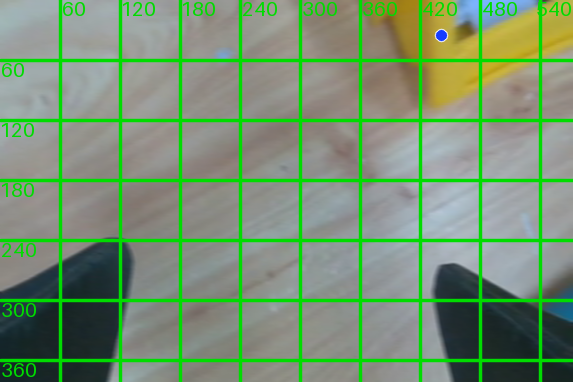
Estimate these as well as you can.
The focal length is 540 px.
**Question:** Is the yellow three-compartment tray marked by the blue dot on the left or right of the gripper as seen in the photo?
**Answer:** Right.

